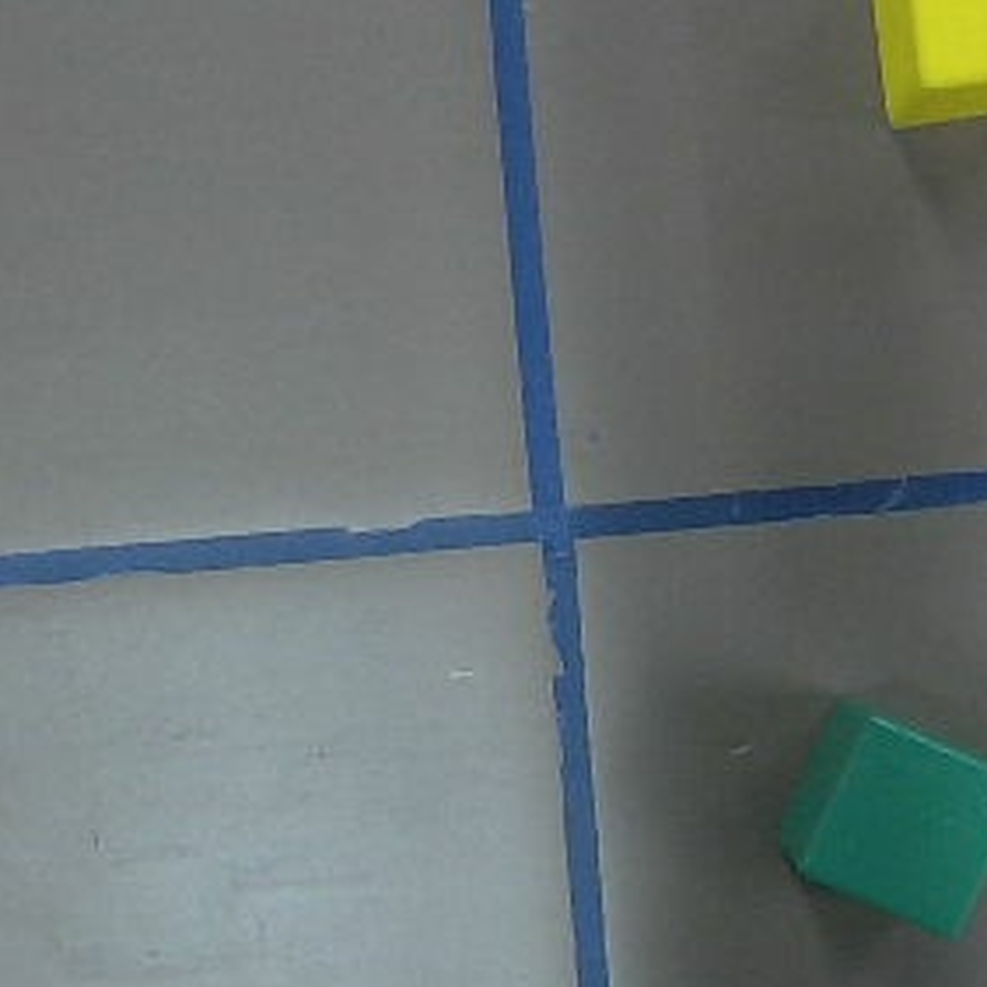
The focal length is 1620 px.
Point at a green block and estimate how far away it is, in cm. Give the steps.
Position in the image: (901, 820)
Edge pixels: (865, 900), (934, 739)
Apparent span = sqrt((934 - 865)^2 + (900 - 739)^2) = 175 px
Physical span: about 4.9 cm
Depth = focal length * physical span / apparent span = 1620 * 4.9 / 175 = 45.4 cm
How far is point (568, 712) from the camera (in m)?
0.500
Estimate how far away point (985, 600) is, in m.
0.493
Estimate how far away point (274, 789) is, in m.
0.505
